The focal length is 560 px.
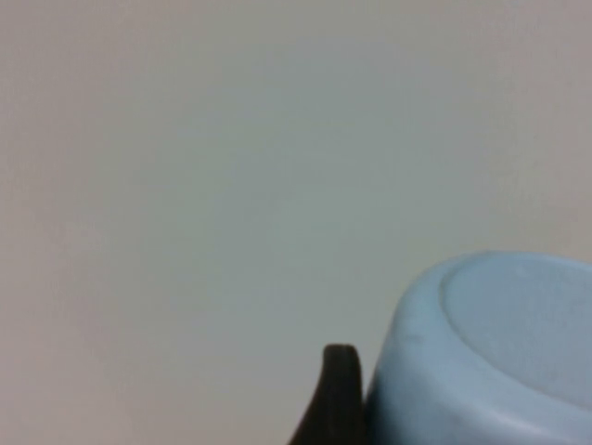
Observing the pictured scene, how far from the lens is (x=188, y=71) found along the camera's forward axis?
0.984 ft

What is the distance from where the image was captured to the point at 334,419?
85 millimetres

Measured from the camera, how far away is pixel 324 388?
95 mm

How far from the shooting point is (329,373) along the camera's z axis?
0.329 feet

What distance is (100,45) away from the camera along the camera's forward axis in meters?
0.30

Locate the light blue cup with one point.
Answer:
(519, 334)
